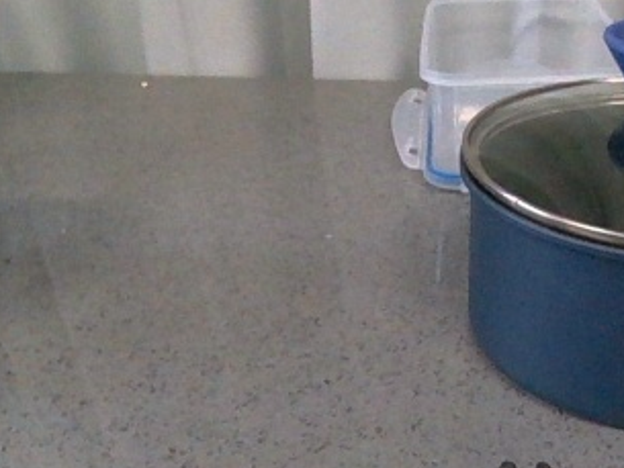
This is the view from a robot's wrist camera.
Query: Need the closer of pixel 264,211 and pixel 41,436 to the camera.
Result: pixel 41,436
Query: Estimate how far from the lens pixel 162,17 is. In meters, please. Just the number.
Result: 0.731
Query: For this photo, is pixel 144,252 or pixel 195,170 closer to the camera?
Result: pixel 144,252
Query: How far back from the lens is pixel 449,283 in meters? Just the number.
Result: 0.415
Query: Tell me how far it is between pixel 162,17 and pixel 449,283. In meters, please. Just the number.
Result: 0.424
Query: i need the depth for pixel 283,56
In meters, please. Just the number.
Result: 0.745
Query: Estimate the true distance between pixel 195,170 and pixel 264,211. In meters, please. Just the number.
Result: 0.084
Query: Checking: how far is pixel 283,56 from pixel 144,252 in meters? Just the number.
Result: 0.328
